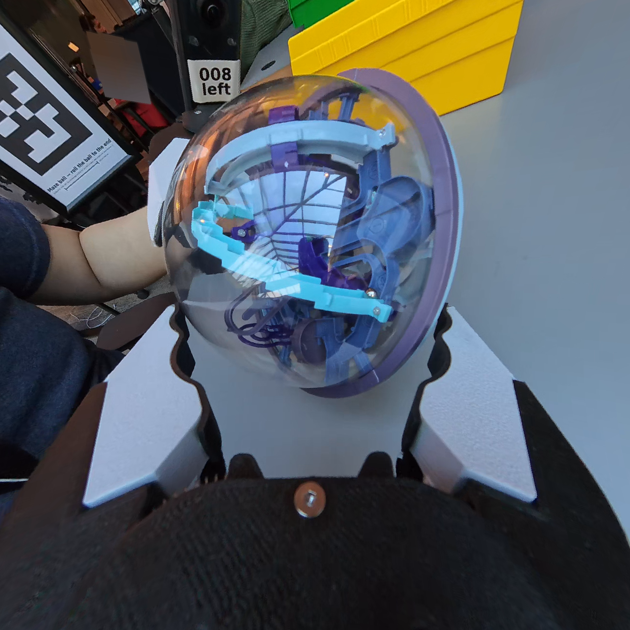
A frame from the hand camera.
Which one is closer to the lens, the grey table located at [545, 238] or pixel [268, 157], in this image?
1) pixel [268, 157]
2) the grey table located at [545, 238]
1
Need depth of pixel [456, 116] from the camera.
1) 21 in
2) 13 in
2
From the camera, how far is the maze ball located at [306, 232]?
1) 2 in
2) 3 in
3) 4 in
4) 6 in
3
